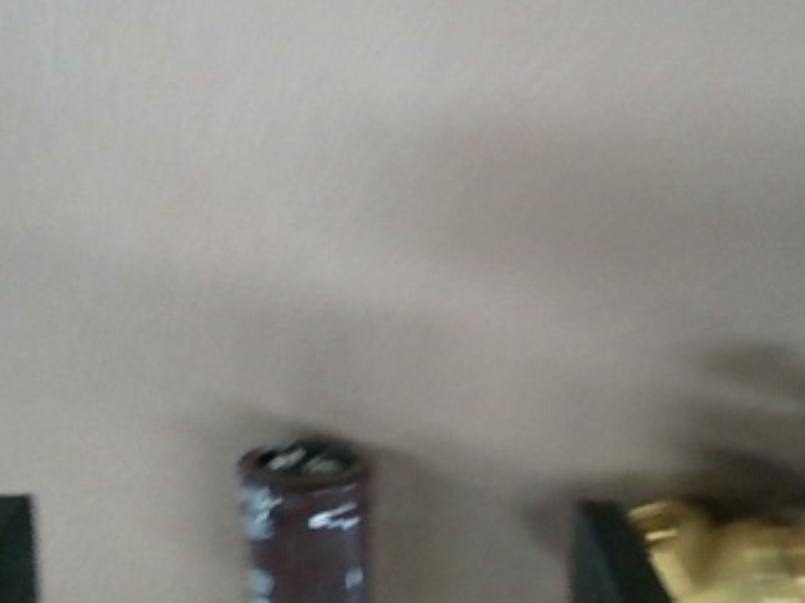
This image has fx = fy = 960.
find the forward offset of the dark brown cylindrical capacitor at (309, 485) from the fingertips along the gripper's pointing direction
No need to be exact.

3 cm along the approach axis.

